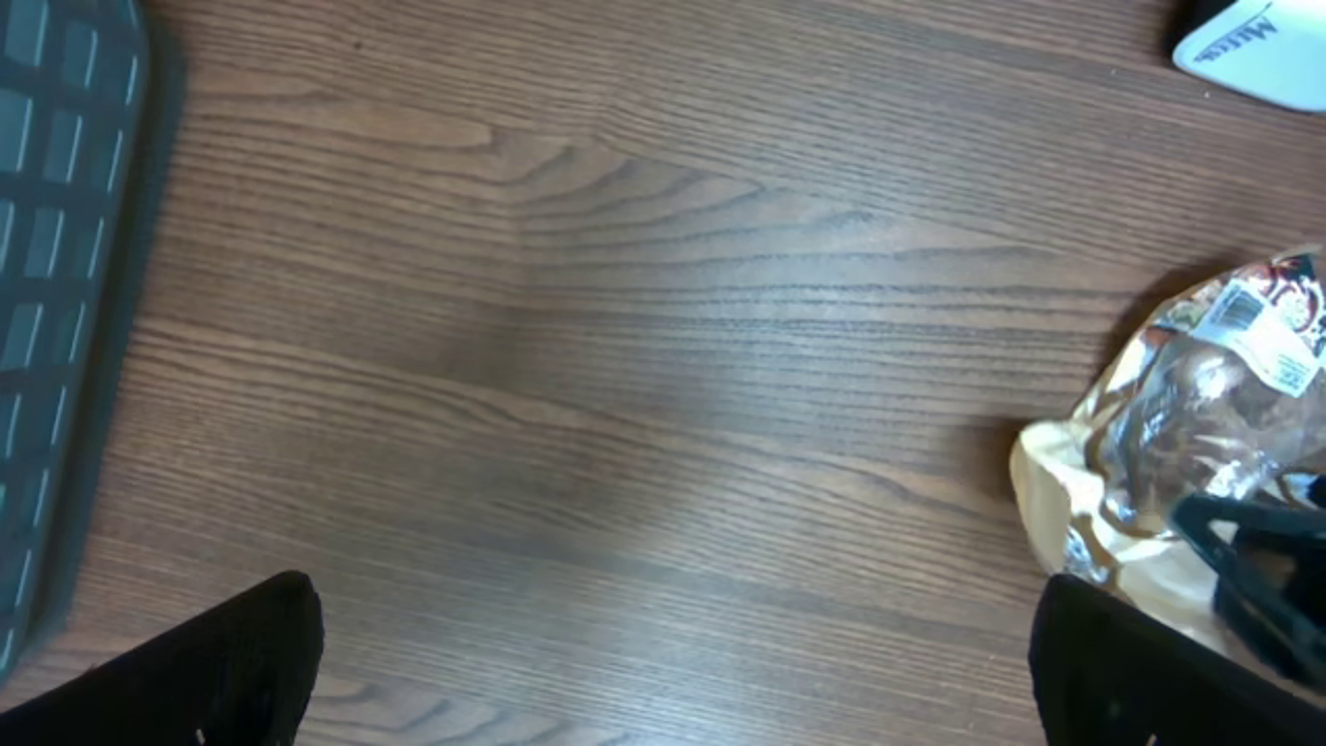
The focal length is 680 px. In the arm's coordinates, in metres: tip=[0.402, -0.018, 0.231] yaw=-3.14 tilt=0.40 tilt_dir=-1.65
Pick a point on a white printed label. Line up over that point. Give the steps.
White printed label: pixel (1246, 328)
Going straight down, the gripper lands at: (648, 415)
Offset right in the image ≈ 0.282 m
Offset up in the image ≈ 0.046 m
Image right, in the arm's axes = (cos(yaw), sin(yaw)) = (cos(-3.14), sin(-3.14)) = (-1.000, -0.002)
Image up, in the arm's axes = (-sin(yaw), cos(yaw)) = (0.002, -1.000)
Move = offset right * image right + offset up * image up = 0.282 * (-1.000, -0.002) + 0.046 * (0.002, -1.000) = (-0.282, -0.047) m
New position = tip + move = (0.402, -0.018) + (-0.282, -0.047) = (0.120, -0.065) m
Length of the move = sqrt((-0.282)^2 + (-0.047)^2) = 0.286 m
Lined up before the move (within 0.02 m)? 0.286 >= 0.02, so no
